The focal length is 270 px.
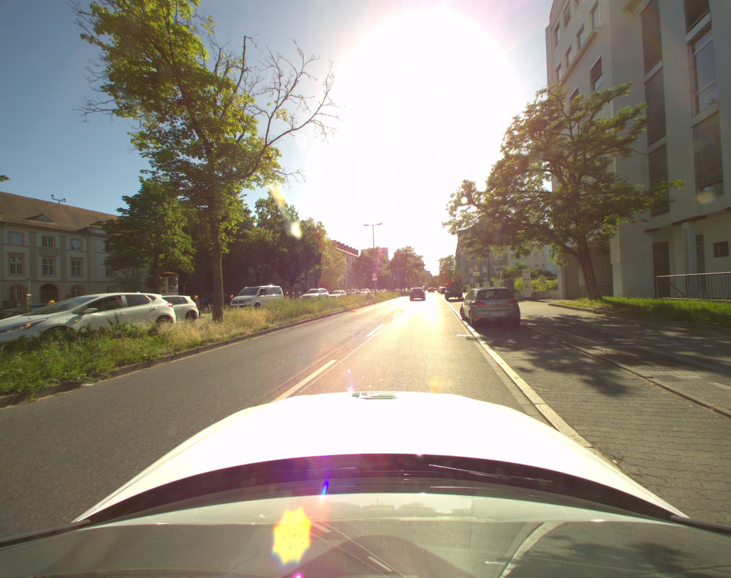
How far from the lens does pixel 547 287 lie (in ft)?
77.4

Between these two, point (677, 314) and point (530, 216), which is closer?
point (677, 314)

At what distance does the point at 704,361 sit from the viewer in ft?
15.1

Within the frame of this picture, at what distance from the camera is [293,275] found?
46259 millimetres

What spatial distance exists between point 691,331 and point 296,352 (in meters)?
9.91

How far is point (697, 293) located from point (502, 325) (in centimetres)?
955

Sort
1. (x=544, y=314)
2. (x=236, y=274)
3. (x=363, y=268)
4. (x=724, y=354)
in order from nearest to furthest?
(x=724, y=354) < (x=544, y=314) < (x=236, y=274) < (x=363, y=268)

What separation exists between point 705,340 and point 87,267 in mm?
68038

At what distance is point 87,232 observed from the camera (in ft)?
151

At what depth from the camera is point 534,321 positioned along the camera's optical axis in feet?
34.1

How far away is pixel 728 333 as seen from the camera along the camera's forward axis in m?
6.38

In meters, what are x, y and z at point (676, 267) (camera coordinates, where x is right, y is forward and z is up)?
(15.81, 14.16, 1.00)

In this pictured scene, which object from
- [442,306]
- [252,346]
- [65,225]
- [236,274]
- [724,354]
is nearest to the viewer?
[724,354]

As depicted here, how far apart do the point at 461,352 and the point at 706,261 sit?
1482 cm

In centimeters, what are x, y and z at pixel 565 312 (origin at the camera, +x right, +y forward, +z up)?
(894, 1255, -112)

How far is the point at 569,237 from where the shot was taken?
55.2 feet

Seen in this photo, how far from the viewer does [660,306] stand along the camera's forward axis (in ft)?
31.4

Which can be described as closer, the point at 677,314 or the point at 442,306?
the point at 677,314

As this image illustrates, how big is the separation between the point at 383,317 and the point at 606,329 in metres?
8.97

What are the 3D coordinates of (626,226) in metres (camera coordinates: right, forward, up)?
(13.69, 14.61, 3.20)

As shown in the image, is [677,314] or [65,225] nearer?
[677,314]

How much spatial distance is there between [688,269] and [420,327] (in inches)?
493

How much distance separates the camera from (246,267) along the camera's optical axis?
123ft
